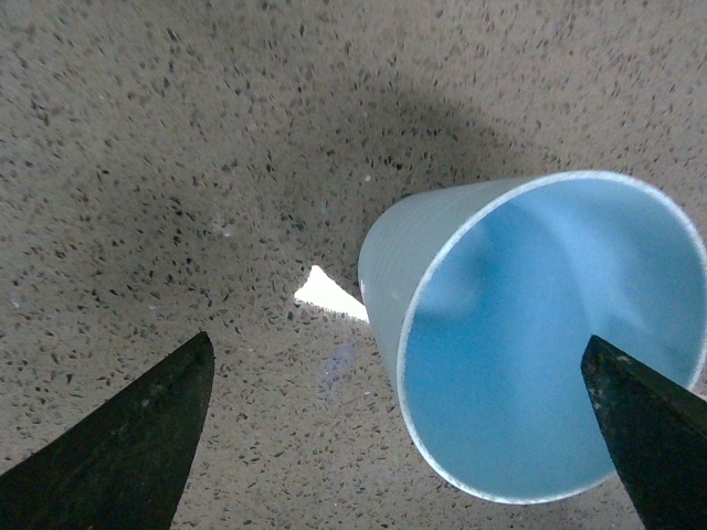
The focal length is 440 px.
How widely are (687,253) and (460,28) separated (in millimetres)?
108

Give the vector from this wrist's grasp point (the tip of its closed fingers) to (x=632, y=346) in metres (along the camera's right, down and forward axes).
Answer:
(0.064, 0.001, 0.014)

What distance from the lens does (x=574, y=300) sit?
136mm

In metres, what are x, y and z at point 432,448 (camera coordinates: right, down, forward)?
(0.017, 0.039, 0.096)

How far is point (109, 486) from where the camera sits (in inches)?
2.51

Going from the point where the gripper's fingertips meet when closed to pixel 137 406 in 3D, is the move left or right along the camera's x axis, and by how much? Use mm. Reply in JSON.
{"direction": "left", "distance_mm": 47}

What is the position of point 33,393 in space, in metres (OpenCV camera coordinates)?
(-0.109, 0.042, 0.150)

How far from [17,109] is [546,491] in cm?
18.1

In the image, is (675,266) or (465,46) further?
(465,46)

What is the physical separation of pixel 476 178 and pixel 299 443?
0.126 meters

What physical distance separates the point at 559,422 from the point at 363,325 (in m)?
0.076

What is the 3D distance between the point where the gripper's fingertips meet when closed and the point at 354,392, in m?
0.082

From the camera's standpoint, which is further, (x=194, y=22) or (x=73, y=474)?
(x=194, y=22)

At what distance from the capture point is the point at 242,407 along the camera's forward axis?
0.168m

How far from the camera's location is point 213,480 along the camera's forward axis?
6.79 inches

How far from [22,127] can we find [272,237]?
8.2 centimetres

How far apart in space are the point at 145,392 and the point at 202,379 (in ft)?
0.049

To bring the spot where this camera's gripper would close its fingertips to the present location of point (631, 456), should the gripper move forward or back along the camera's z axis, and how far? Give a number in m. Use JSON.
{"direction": "back", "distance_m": 0.017}

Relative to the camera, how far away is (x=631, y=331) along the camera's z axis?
0.383ft

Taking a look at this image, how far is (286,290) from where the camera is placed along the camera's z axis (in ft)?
0.532

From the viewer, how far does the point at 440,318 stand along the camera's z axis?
0.583 feet

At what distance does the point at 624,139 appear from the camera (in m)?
0.181

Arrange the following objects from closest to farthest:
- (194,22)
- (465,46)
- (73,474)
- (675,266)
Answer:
1. (73,474)
2. (675,266)
3. (194,22)
4. (465,46)

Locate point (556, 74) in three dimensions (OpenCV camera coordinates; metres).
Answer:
(0.078, -0.076, 0.168)

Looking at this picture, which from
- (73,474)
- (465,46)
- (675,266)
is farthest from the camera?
(465,46)

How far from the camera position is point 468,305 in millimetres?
178

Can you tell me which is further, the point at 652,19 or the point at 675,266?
the point at 652,19
